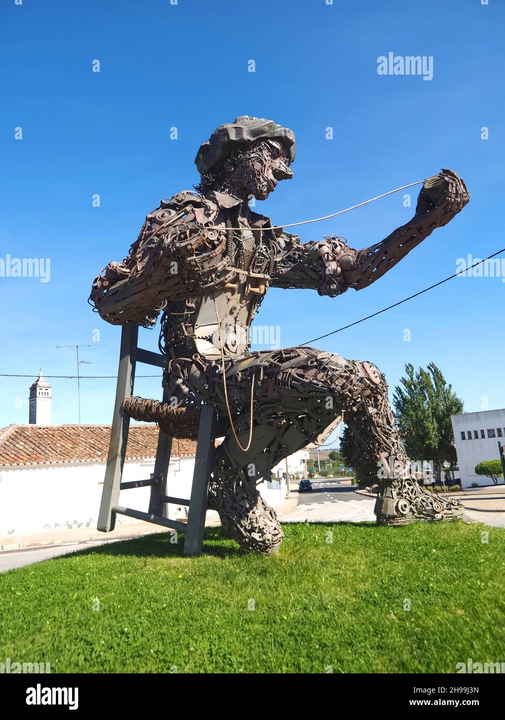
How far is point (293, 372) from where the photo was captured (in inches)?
184

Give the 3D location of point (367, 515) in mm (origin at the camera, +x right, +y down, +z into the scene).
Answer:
(3596, 4867, 15297)

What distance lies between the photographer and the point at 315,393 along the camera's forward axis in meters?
4.61

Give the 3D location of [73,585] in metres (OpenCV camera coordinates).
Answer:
(-1.71, 2.15, 4.66)

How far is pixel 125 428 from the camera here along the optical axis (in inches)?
247

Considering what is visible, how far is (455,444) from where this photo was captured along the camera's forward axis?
98.6ft

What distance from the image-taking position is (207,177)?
627 cm

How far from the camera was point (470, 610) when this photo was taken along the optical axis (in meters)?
3.29

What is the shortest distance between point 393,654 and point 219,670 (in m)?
1.02

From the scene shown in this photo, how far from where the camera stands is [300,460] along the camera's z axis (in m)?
56.4

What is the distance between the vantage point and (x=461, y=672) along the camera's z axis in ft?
8.54

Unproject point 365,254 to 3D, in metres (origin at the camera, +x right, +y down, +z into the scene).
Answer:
(1.40, -1.31, 6.04)

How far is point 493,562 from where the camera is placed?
4.34 meters

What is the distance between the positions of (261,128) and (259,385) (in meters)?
3.21

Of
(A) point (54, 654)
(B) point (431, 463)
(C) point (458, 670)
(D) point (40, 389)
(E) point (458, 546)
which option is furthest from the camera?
(B) point (431, 463)

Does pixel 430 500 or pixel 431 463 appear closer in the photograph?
pixel 430 500

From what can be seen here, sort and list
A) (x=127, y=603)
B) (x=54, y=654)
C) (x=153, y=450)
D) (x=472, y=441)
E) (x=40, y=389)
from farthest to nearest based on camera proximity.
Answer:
1. (x=472, y=441)
2. (x=40, y=389)
3. (x=153, y=450)
4. (x=127, y=603)
5. (x=54, y=654)

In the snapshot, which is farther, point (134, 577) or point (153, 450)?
point (153, 450)

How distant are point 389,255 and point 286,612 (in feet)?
13.4

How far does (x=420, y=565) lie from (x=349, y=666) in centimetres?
192

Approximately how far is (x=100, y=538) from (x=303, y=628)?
12.9 m

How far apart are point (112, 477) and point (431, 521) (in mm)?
3953

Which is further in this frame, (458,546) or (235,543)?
(235,543)
